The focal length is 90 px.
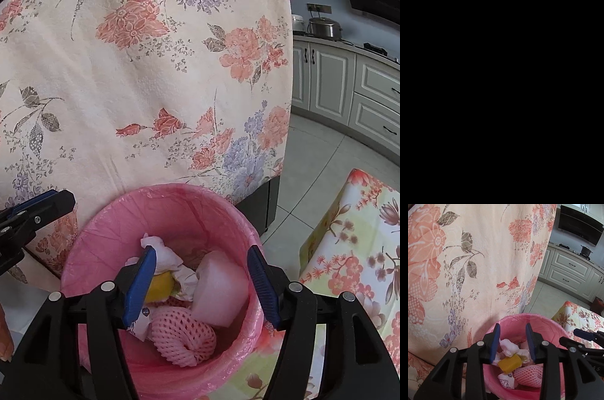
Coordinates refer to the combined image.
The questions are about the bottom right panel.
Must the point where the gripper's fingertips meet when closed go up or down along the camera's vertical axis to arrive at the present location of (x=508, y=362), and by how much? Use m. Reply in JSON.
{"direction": "down", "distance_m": 0.145}

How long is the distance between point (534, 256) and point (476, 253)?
317 millimetres

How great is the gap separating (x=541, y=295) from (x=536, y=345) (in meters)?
1.49

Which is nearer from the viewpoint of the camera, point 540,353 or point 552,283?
point 540,353

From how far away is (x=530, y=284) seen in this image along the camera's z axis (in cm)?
50.3

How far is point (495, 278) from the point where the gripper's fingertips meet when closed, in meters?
0.12

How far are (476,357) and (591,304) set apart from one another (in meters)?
2.07

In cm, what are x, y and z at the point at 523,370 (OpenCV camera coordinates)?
(4.8, 20.2, 21.7)

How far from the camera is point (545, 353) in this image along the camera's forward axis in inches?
2.56

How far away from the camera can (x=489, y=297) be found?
20.9 centimetres

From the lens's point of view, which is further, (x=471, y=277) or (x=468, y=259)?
(x=471, y=277)

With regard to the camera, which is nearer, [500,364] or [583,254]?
[500,364]

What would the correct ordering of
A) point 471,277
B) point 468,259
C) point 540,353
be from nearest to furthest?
1. point 540,353
2. point 468,259
3. point 471,277

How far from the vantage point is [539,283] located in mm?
1705

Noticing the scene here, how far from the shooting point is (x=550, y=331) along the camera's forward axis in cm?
24.9

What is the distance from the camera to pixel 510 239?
0.17 m

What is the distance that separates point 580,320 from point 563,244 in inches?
74.22

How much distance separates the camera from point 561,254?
1210mm

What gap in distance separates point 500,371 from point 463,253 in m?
0.34

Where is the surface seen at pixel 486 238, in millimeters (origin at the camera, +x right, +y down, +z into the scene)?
(-33, -99, 121)

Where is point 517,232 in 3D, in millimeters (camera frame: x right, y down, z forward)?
(23, -157, 165)

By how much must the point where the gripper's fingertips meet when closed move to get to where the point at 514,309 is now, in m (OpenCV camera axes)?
(0.023, -0.006, 0.242)

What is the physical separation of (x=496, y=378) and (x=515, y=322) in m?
0.19

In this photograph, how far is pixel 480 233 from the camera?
105 mm

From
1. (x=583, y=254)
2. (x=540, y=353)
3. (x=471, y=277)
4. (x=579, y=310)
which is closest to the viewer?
(x=540, y=353)

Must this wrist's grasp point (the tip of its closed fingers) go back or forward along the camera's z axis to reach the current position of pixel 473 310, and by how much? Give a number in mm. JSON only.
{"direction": "forward", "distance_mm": 48}

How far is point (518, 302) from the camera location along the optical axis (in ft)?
1.23
